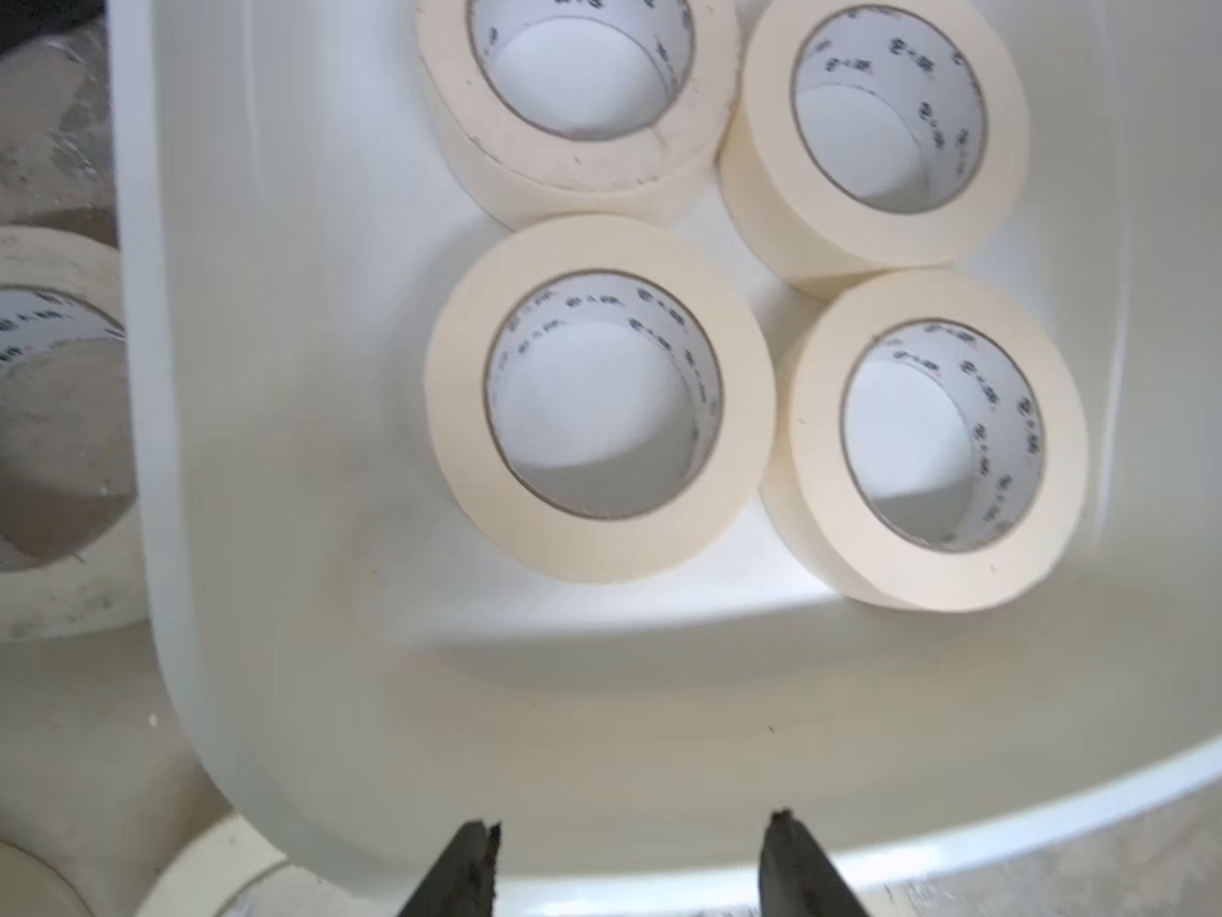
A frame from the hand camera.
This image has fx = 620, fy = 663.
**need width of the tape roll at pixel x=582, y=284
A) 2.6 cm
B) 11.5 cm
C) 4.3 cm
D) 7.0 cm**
B

